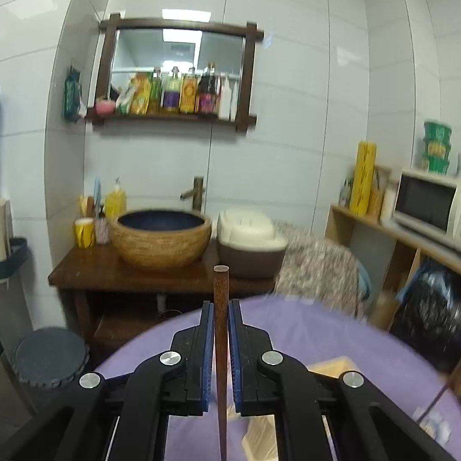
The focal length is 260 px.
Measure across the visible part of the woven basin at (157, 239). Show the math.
Actual span ≈ 35.2 cm
Opposite edges: (110, 237), (209, 240)
Span in the image = √((209 - 110)² + (240 - 237)²) = 99 px
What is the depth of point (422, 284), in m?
0.70
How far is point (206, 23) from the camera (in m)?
0.89
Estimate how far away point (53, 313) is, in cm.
84.7
